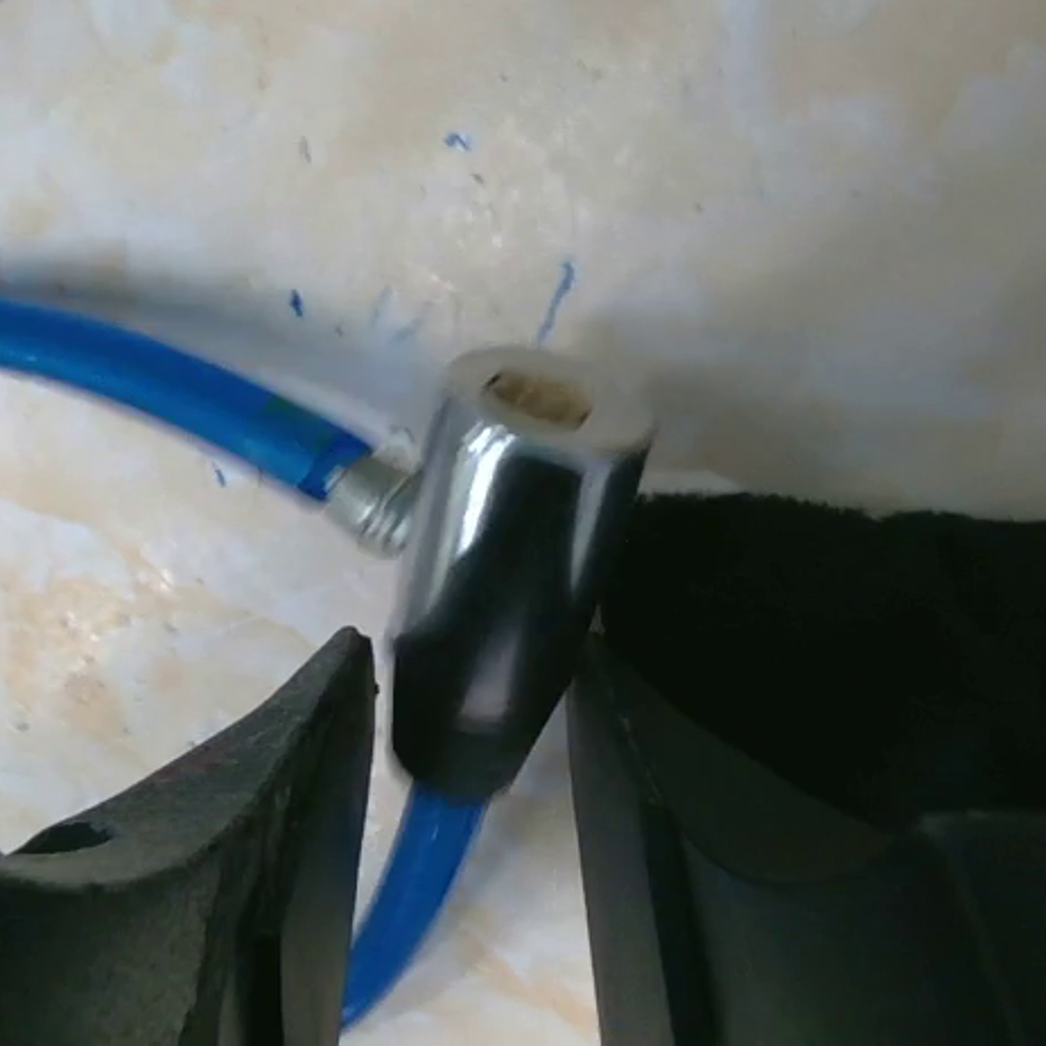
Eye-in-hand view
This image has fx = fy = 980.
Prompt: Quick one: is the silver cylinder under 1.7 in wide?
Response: yes

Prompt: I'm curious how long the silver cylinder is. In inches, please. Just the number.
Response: 2.3

